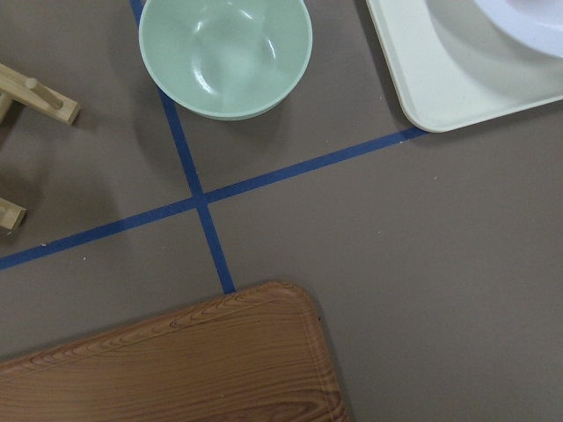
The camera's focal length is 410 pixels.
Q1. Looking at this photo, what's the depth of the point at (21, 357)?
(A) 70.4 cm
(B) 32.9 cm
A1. B

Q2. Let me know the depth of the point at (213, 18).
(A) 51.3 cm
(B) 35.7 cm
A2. B

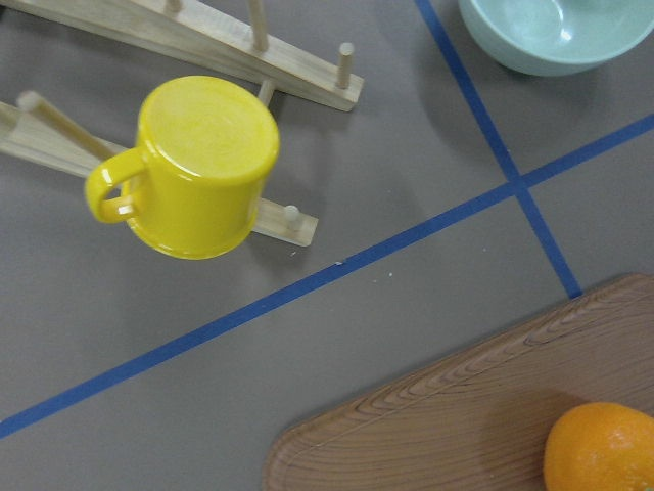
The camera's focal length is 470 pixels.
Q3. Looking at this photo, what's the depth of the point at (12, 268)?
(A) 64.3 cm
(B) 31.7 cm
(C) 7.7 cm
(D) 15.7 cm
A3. B

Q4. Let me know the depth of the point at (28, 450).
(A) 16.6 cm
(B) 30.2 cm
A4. B

